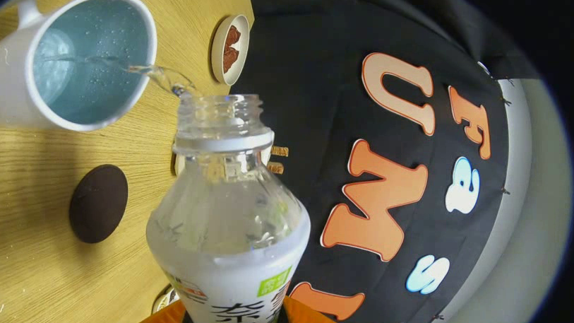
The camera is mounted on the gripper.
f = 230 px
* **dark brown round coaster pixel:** column 98, row 203
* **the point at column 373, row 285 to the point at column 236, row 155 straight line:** 32 in.
